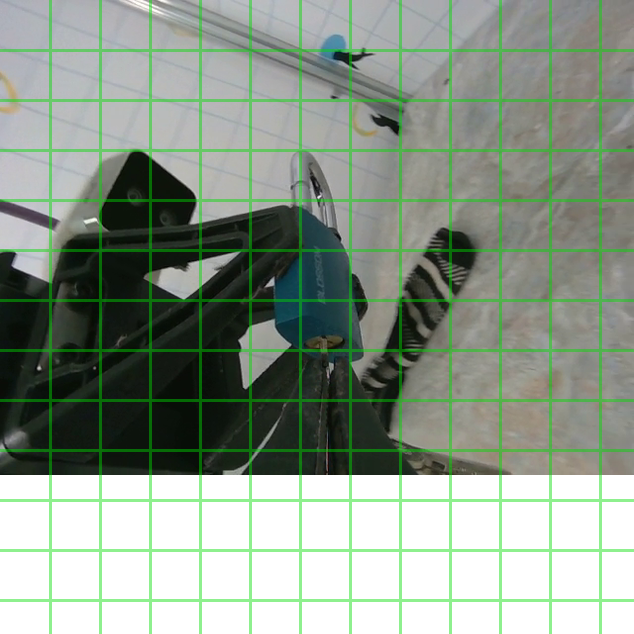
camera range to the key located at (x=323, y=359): 9.0 centimetres
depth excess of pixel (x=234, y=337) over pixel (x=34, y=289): 3.8 centimetres
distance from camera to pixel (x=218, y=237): 10.9 centimetres
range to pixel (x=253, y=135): 70.2 centimetres
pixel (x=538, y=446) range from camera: 24.8 centimetres
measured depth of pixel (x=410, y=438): 38.5 centimetres
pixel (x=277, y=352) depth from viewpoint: 65.9 centimetres
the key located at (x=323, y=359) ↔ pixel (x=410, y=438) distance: 35.3 centimetres
